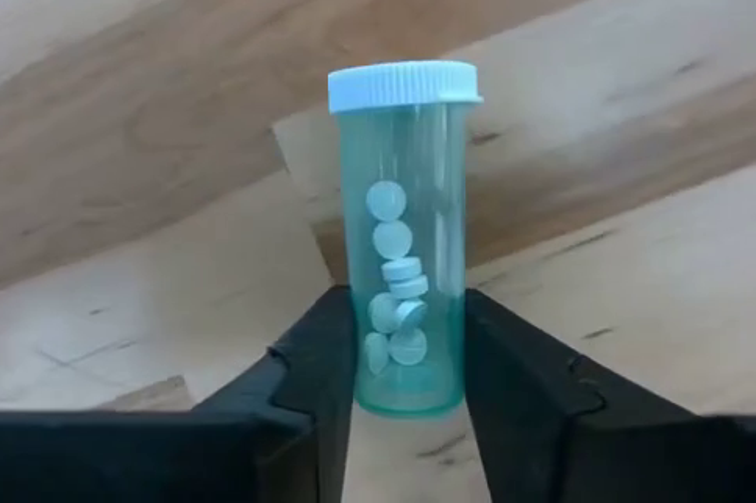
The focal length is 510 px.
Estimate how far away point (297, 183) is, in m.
0.117
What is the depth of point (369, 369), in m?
0.096
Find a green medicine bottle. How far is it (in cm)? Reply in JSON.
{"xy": [402, 103], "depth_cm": 8.7}
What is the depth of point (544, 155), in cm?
11.3
